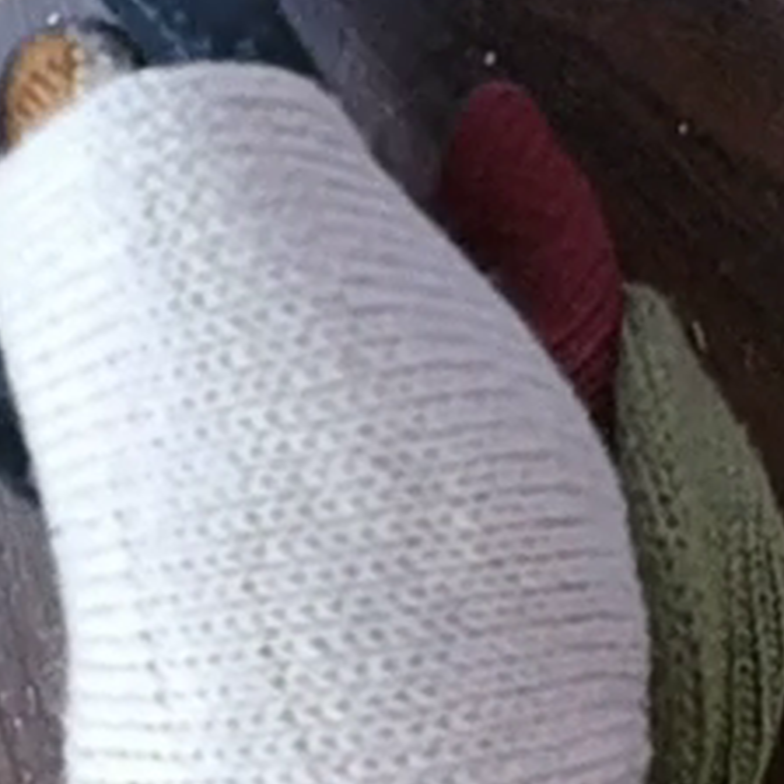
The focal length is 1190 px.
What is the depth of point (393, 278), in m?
0.071
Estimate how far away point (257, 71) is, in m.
0.075
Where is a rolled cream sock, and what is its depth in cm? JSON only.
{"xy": [323, 701], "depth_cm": 6.2}
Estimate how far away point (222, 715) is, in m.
0.063
